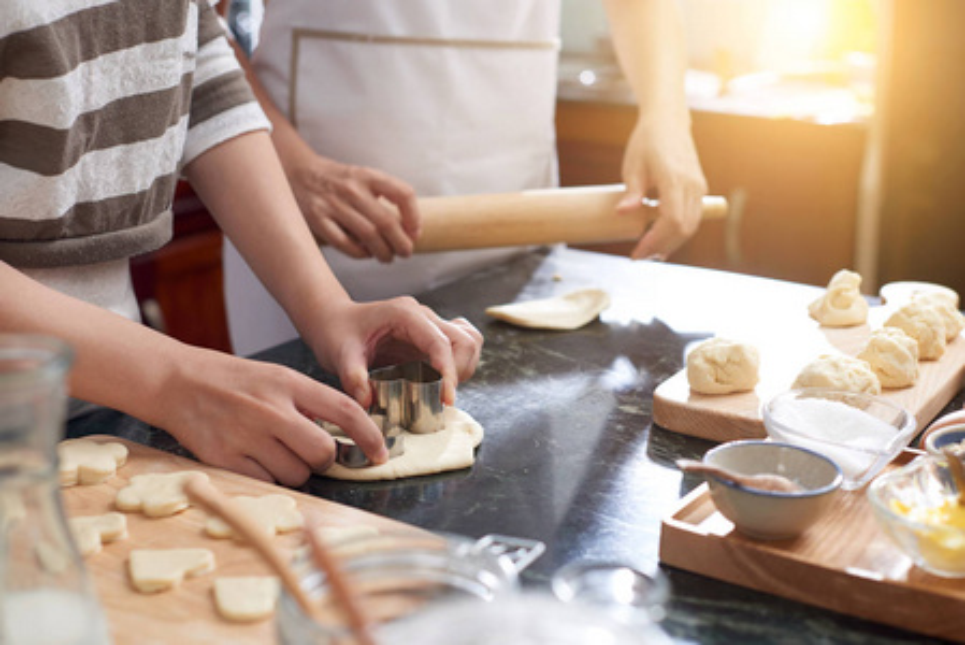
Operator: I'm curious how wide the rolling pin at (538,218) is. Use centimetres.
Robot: 5.2cm
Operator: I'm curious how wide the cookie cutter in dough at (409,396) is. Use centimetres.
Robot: 6.5cm
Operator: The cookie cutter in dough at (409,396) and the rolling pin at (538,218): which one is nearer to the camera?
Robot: the cookie cutter in dough
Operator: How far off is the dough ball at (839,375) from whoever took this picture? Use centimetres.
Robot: 128.1cm
